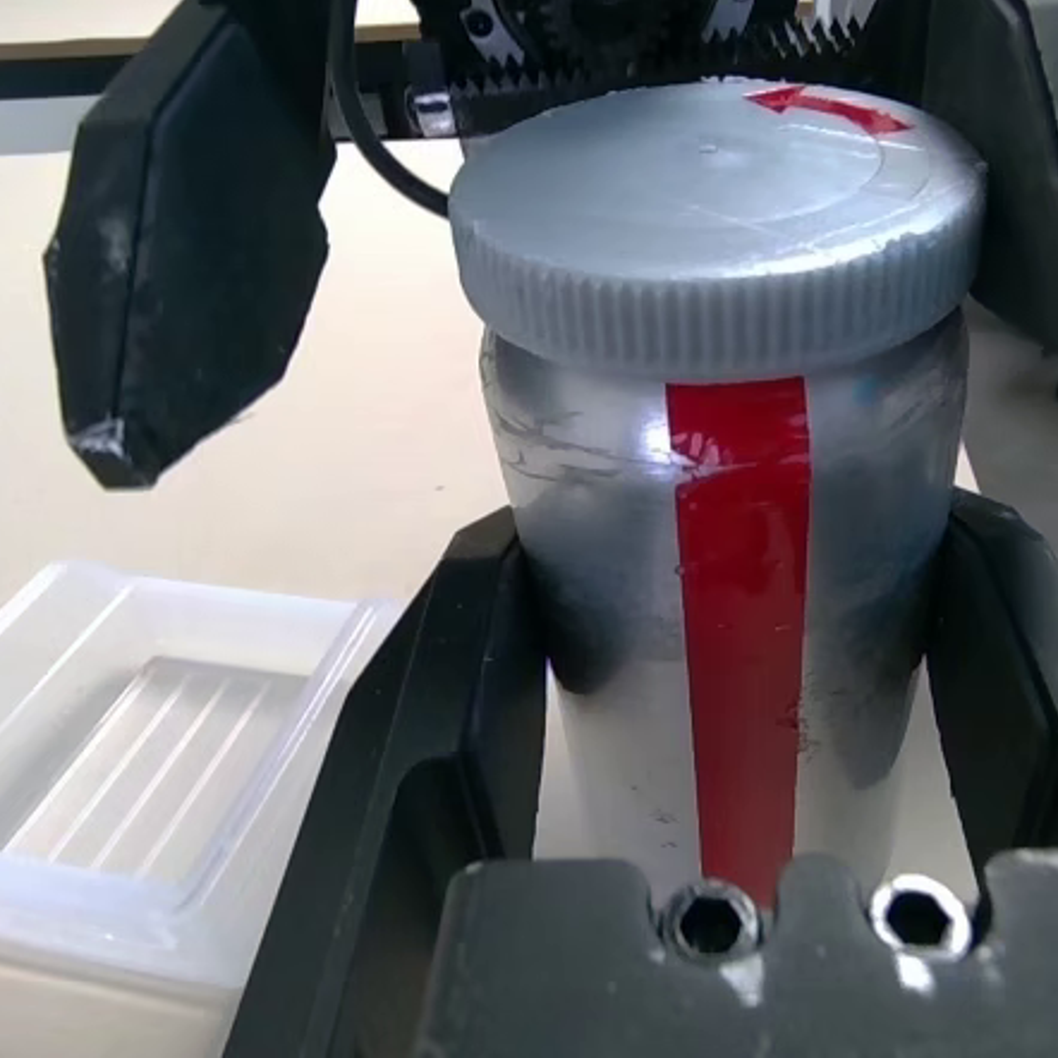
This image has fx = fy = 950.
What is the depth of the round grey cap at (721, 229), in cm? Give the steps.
Actual span ≈ 4.8 cm
Edge pixels: (453, 229), (980, 229)
Span in pixels = 980 - 453 = 527 px
Depth = focal length * actual span / span in pixels = 950 * 4.8 / 527 = 8.7 cm
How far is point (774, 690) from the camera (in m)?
0.101
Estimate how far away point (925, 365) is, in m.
0.087
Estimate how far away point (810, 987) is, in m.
0.059
